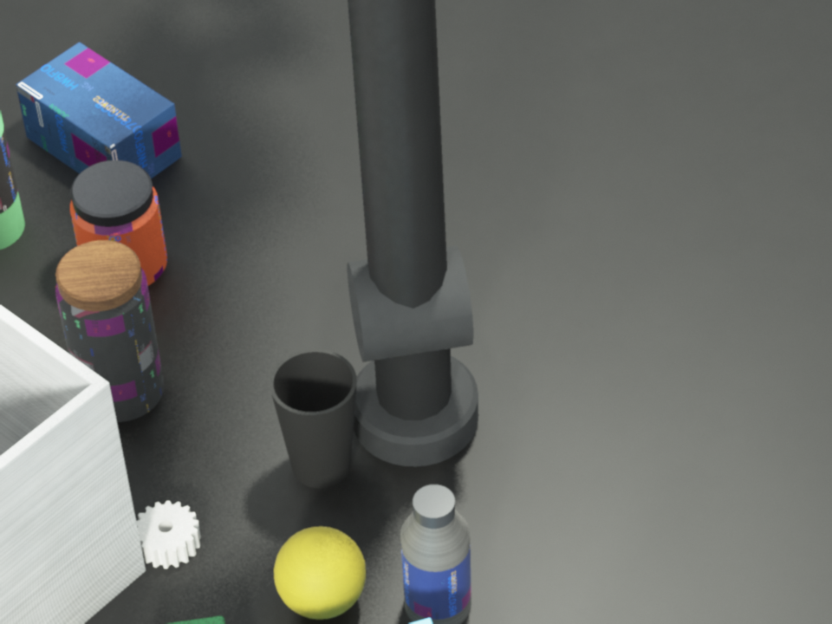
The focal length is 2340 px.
Prompt: Depth reading at the bottle located at (436, 559)?
[A] 12.7 ft [B] 5.5 ft [C] 8.4 ft
Response: B

Prompt: distance camera point (423, 621)
[A] 11.7 ft [B] 25.1 ft [C] 5.4 ft
Response: C

Prompt: How far does the ball located at (320, 573) lie from the point of view of this shot?
[A] 5.6 ft [B] 9.6 ft [C] 3.3 ft [D] 1.9 ft
Response: A

Prompt: i need the depth for the gear located at (168, 534)
[A] 5.9 ft [B] 12.0 ft
Response: A

